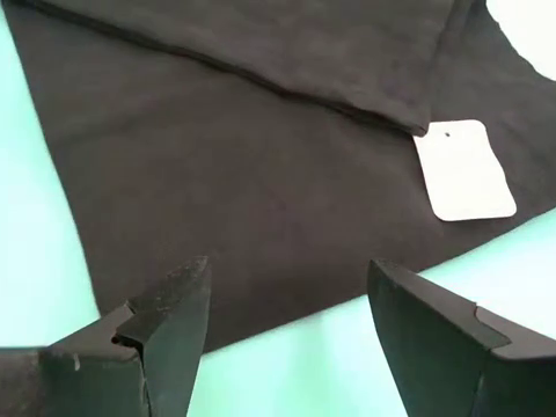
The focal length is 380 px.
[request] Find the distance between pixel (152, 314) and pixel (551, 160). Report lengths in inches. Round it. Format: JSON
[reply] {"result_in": 8}
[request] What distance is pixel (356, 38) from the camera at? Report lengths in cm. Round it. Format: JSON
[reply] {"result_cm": 20}
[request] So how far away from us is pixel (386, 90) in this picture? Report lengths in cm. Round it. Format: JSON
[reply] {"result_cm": 19}
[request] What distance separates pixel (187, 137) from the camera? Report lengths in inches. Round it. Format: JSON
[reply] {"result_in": 7}
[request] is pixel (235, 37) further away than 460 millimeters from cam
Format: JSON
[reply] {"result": false}
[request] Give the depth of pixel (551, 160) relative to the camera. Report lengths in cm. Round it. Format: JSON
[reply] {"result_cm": 19}
